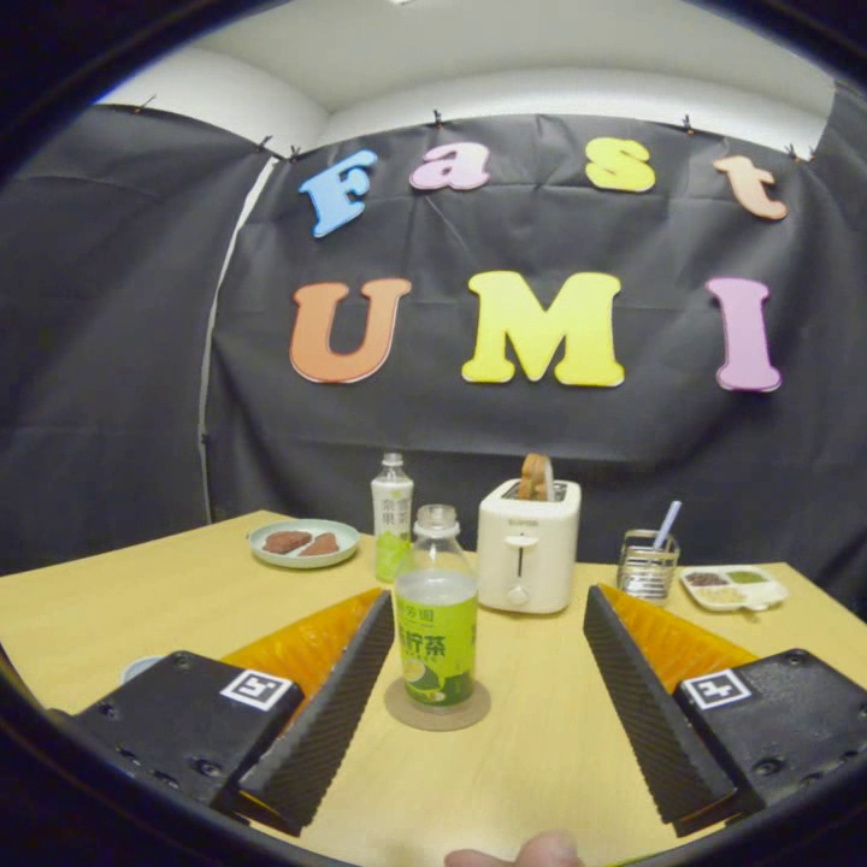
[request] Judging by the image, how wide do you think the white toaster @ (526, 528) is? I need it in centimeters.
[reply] 12.4 cm.
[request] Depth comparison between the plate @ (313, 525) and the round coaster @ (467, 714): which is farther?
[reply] The plate.
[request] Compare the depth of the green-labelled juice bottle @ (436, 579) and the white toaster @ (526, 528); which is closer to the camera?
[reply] The green-labelled juice bottle.
